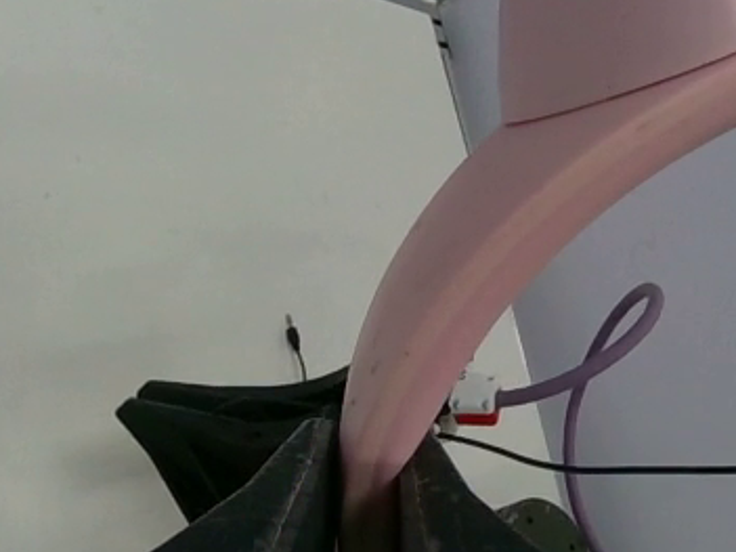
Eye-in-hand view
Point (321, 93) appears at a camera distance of 80 centimetres.
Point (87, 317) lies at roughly 55 centimetres from the camera.
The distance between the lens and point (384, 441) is 11 centimetres.
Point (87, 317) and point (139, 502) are 13 centimetres apart.
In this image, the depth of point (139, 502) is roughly 54 centimetres.
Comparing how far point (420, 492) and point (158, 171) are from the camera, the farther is point (158, 171).
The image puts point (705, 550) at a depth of 85 centimetres.
